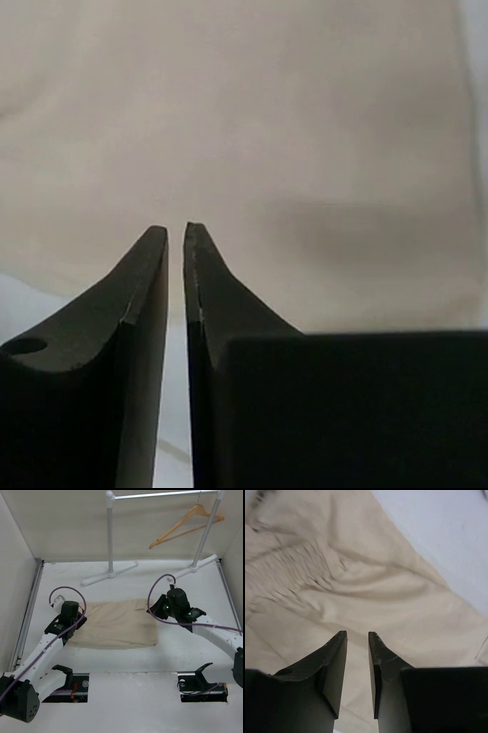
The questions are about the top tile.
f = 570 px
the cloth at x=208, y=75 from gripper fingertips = 14.2 cm
